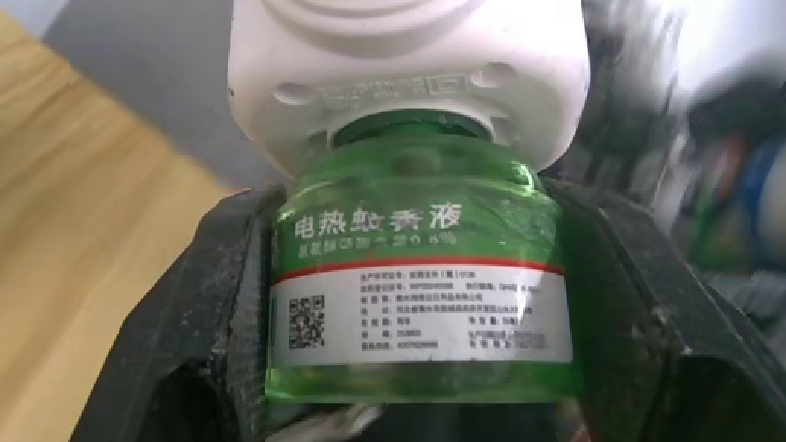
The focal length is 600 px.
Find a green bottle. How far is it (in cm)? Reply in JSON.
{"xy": [417, 274], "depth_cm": 6.8}
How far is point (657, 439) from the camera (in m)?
0.062
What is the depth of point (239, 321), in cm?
6.5
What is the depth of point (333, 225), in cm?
7.4
